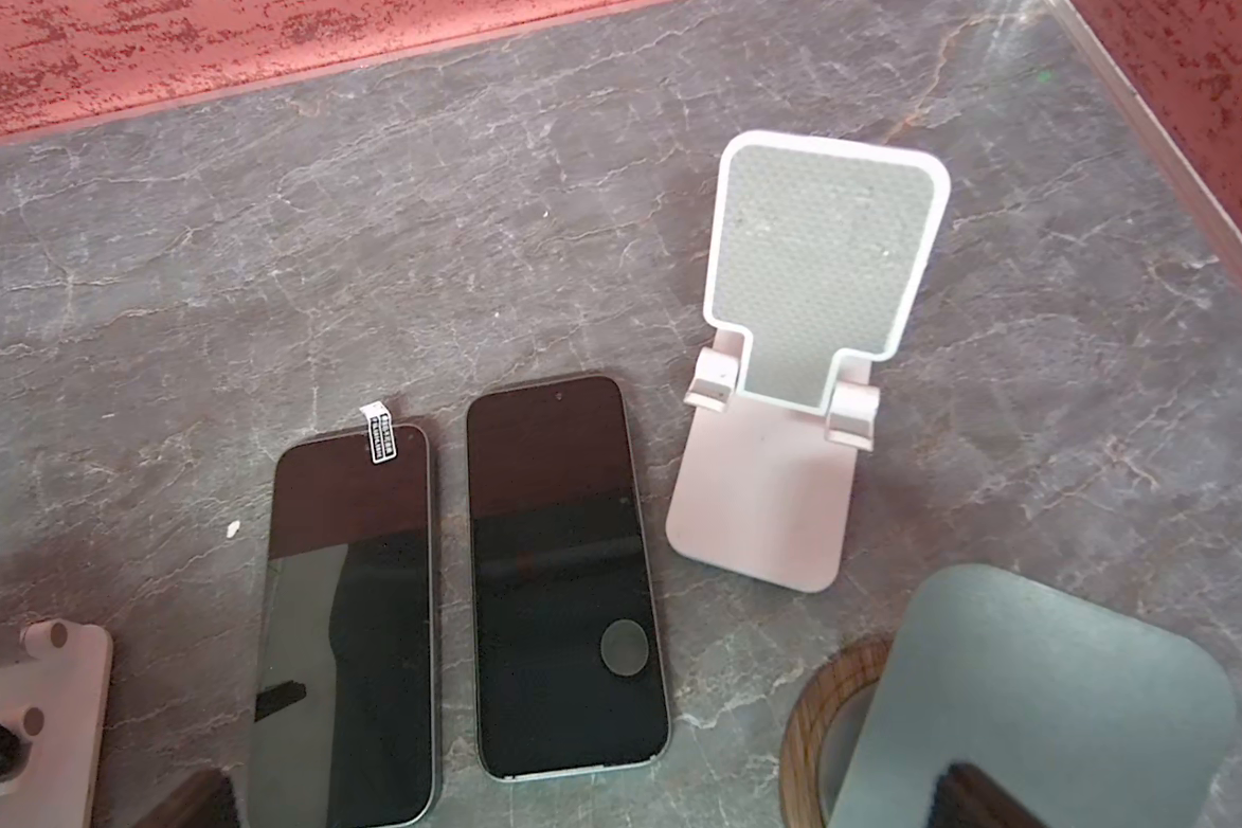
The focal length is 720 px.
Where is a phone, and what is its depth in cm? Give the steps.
Pixel: (574, 685)
Edges: (545, 384), (577, 772)
Apparent size = √((577 − 545)² + (772 − 384)²) = 389 px
True size ≈ 14.5 cm
Depth = focal length × true size / apparent size = 720 × 14.5 / 389 = 26.8 cm
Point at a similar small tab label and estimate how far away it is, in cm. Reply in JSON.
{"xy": [376, 412], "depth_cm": 31.8}
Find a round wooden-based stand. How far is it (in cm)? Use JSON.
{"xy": [834, 699], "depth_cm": 24.7}
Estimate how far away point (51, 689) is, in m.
0.28
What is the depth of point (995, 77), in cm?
37.6
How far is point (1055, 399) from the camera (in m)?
0.29
